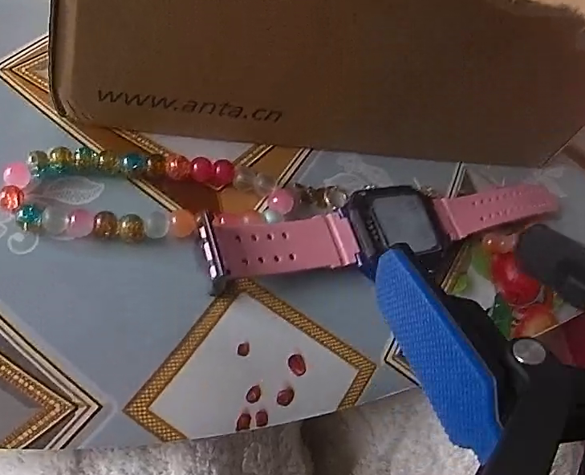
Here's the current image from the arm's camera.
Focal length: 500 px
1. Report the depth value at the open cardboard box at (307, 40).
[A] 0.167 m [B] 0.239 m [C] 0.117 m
A
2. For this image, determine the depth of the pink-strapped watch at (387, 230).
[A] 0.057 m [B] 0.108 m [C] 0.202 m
C
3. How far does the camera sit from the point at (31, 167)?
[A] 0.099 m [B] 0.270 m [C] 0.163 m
C
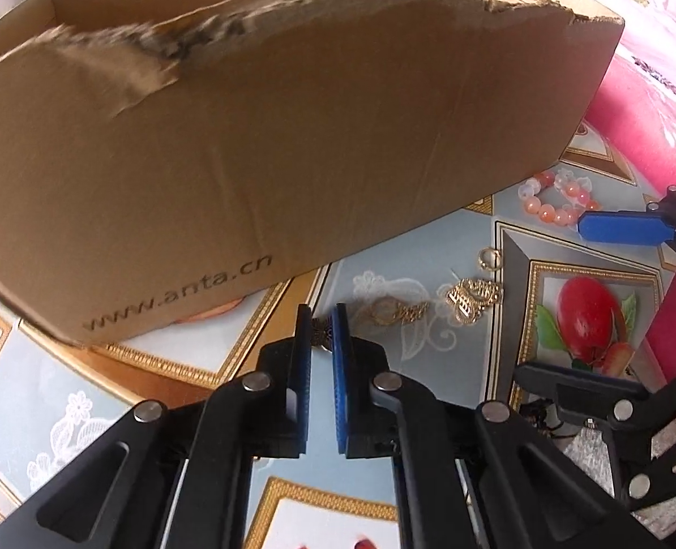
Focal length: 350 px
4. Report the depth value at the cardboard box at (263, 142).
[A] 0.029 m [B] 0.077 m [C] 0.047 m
B
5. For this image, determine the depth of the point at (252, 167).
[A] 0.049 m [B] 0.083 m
B
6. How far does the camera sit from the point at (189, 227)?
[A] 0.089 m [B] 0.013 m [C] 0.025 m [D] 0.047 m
A
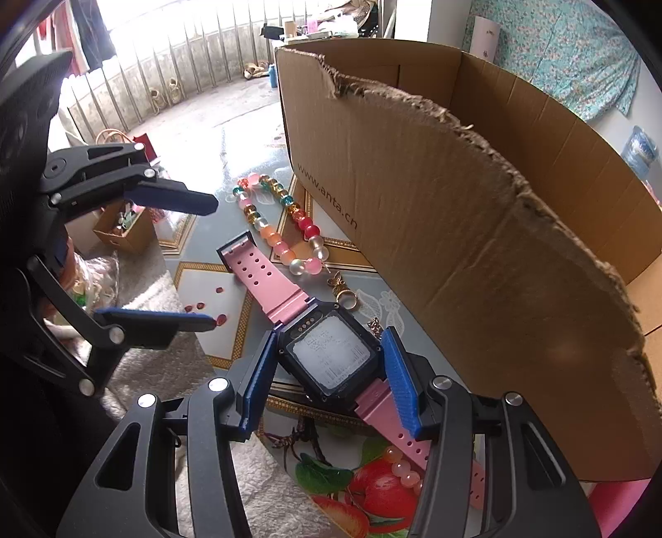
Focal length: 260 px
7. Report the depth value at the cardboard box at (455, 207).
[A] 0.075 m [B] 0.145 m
A
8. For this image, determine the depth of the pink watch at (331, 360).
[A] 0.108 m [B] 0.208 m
A
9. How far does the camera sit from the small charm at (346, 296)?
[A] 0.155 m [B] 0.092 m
A
